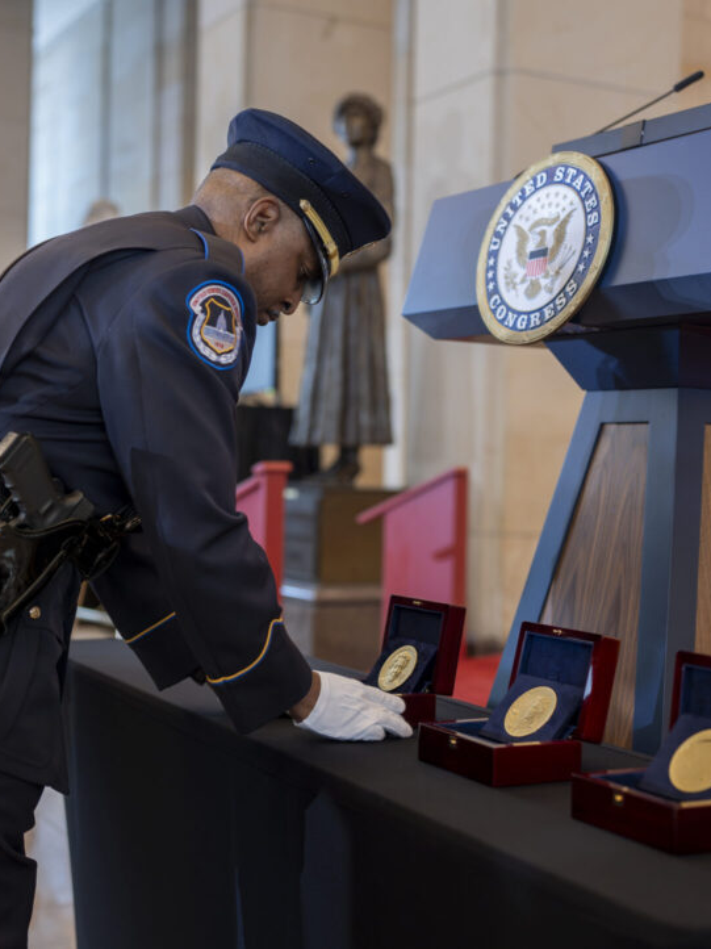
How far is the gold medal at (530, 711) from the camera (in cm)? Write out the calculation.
Edge pixels: (553, 689), (508, 734)
Physical size ≈ 7.1 cm
Size in pixels = √((553 − 508)² + (734 − 689)²) = 64 px
Focal length ≈ 1230 px
Depth = focal length × physical size ÷ size in pixels = 1230 × 7.1 ÷ 64 = 136.5 cm
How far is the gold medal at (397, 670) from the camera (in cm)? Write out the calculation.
Edge pixels: (413, 645), (382, 689)
Physical size ≈ 7.3 cm
Size in pixels = √((413 − 382)² + (689 − 645)²) = 54 px
Depth = focal length × physical size ÷ size in pixels = 1230 × 7.3 ÷ 54 = 166.3 cm
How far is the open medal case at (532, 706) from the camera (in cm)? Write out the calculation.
Edge pixels: (418, 732), (604, 732)
Physical size ≈ 20.4 cm
Size in pixels = 604 − 418 = 186 px
Depth = focal length × physical size ÷ size in pixels = 1230 × 20.4 ÷ 186 = 134.9 cm
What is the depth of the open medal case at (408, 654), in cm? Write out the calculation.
Edge pixels: (451, 604), (413, 727)
Physical size ≈ 17.2 cm
Size in pixels = √((451 − 413)² + (727 − 604)²) = 129 px
Depth = focal length × physical size ÷ size in pixels = 1230 × 17.2 ÷ 129 = 164.0 cm
